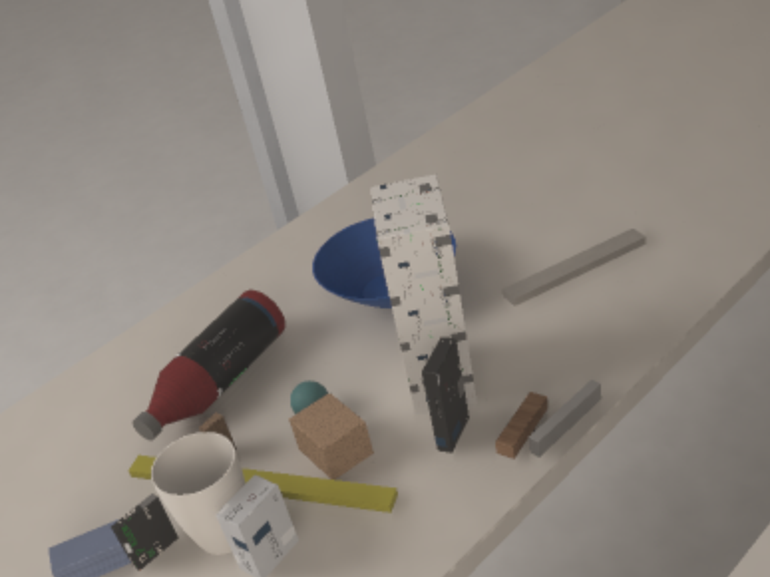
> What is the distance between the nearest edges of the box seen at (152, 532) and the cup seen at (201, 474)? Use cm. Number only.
1
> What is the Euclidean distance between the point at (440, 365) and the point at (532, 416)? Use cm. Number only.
12
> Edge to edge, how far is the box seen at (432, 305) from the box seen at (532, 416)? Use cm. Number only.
5
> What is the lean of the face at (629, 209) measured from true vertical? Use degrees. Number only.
90
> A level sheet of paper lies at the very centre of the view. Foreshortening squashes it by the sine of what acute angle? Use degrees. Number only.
35
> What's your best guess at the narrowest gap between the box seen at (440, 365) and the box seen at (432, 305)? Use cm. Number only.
1
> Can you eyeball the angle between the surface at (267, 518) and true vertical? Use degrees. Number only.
0
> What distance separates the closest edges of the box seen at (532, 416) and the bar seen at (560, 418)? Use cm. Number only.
1
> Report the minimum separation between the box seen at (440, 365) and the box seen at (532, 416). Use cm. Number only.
4
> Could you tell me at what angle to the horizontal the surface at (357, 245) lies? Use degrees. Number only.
46
